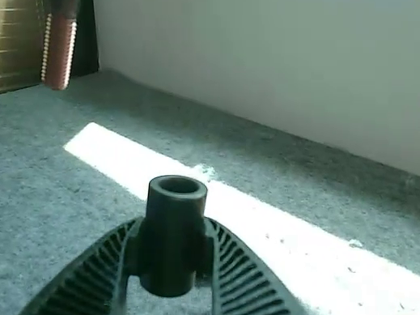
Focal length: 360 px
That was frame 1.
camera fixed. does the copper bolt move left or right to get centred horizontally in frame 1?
right
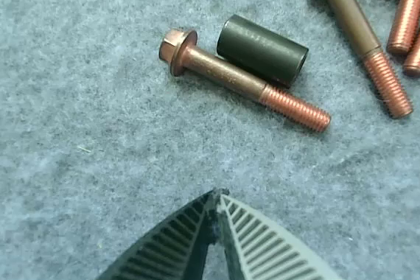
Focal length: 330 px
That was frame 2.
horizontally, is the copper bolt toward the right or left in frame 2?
right
